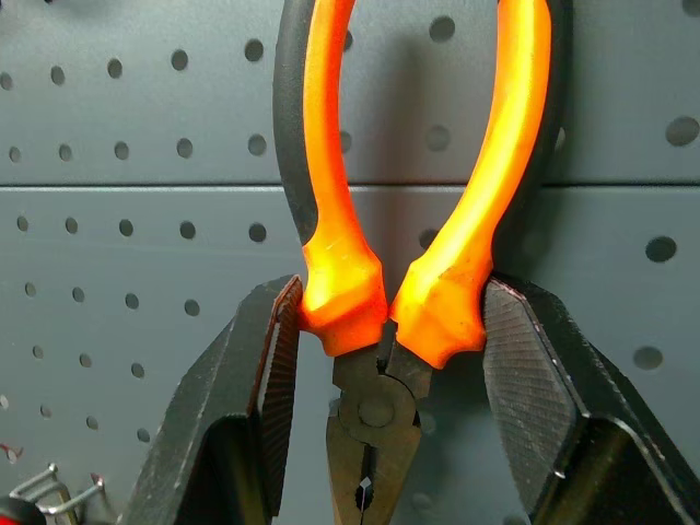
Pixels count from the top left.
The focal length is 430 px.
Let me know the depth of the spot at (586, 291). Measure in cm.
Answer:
9.9 cm.
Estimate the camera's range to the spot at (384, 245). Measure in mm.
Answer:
Roughly 112 mm.
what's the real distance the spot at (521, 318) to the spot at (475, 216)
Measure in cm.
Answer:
approx 2.2 cm
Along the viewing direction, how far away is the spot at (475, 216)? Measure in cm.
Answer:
Roughly 8.4 cm from the viewpoint.
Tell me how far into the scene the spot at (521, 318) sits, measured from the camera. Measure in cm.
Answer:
Looks like 7.5 cm.
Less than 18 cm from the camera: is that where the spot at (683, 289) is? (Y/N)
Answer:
Y
